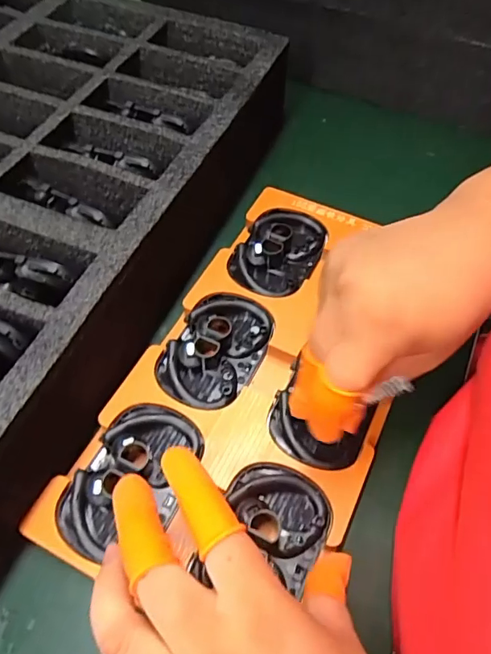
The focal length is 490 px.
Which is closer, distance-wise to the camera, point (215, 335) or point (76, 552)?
point (76, 552)

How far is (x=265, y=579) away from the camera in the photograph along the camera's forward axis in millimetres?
195

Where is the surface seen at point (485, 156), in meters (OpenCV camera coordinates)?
(0.227, -0.161, 0.464)

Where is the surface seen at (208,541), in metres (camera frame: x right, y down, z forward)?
(-0.015, 0.088, 0.200)

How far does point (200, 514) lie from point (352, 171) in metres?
0.389

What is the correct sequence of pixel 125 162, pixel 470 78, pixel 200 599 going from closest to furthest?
1. pixel 200 599
2. pixel 125 162
3. pixel 470 78

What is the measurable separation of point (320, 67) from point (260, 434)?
394mm

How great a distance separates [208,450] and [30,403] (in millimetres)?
101

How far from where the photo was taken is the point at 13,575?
25.9 cm

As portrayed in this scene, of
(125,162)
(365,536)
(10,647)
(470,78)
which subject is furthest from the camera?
(470,78)

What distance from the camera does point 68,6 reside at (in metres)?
0.461

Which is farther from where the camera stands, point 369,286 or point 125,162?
point 125,162

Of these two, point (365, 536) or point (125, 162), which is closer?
point (365, 536)

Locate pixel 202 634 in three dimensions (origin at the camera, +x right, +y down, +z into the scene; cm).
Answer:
(-1.6, 11.5, 18.3)

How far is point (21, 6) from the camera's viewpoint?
483 mm

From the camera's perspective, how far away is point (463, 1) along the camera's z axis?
0.405 m

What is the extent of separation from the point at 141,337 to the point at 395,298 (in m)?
0.181

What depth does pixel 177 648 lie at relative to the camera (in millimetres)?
183

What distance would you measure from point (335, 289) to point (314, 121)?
332 mm

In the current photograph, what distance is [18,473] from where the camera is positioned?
0.244 m

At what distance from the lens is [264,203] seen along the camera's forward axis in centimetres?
40.1

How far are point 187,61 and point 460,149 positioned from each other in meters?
0.265

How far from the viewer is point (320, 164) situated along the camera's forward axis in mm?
498
